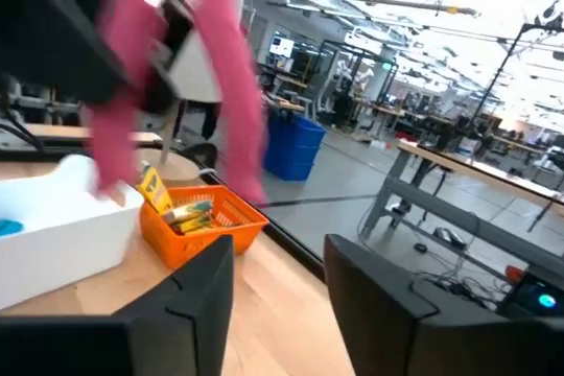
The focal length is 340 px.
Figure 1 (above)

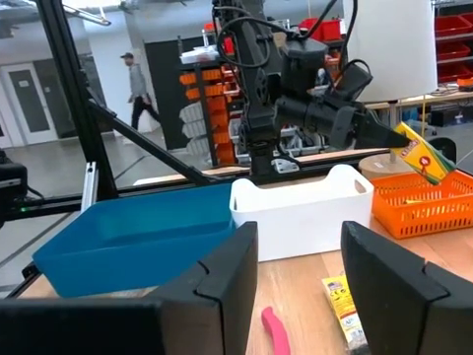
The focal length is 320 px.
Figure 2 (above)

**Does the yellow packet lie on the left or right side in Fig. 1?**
Left.

